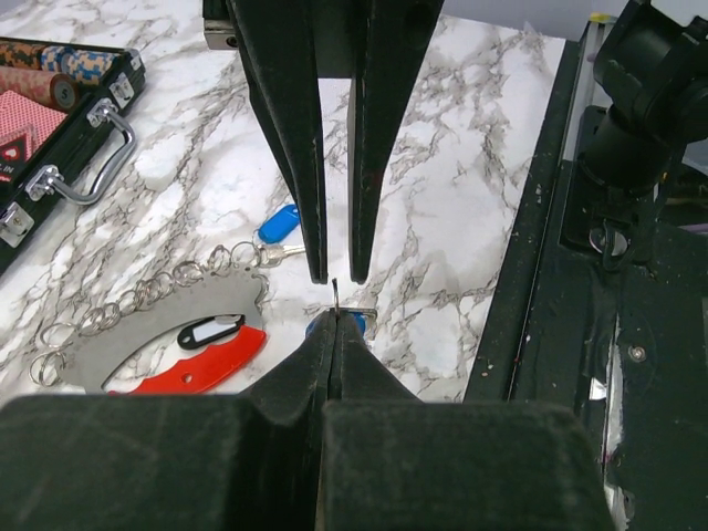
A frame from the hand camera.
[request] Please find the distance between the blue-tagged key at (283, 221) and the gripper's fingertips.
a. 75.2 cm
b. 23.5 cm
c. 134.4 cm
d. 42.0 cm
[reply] b. 23.5 cm
